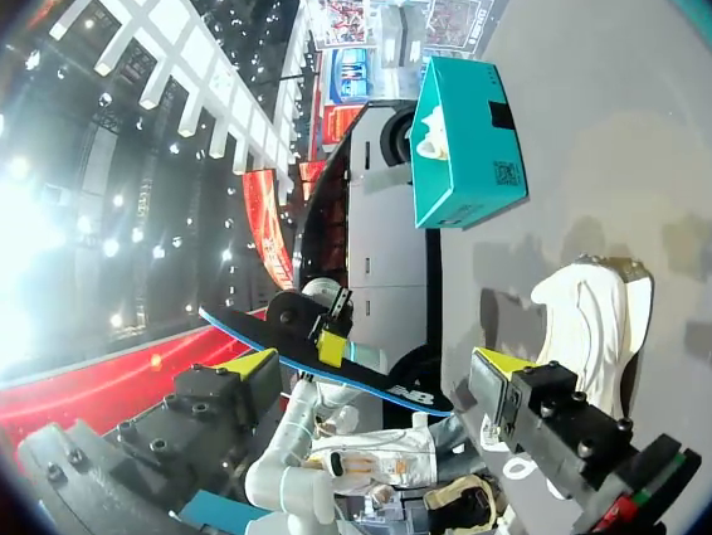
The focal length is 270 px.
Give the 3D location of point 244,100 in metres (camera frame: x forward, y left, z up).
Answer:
(5.623, 3.051, 4.375)

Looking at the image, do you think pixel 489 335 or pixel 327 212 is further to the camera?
pixel 327 212

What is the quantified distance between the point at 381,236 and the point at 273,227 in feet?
13.426

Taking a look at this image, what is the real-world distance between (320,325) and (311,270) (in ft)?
8.255

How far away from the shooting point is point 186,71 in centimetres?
379.9

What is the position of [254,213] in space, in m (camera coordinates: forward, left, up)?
(6.073, 2.475, 1.292)

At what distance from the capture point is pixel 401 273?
2.689 m

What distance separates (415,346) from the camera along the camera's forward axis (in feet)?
8.843

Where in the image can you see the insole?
(395,390)

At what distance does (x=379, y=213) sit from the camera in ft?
8.816

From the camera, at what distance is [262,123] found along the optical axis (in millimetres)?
6192

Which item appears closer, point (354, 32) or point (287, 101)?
point (354, 32)

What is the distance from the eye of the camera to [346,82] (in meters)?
5.755

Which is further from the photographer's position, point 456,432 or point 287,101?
point 287,101

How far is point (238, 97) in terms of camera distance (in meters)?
5.412

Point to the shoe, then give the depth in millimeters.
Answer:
[596,322], 147 millimeters

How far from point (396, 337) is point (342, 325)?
248.5 centimetres

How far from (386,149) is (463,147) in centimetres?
253.1

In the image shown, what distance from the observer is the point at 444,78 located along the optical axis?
37.6 centimetres
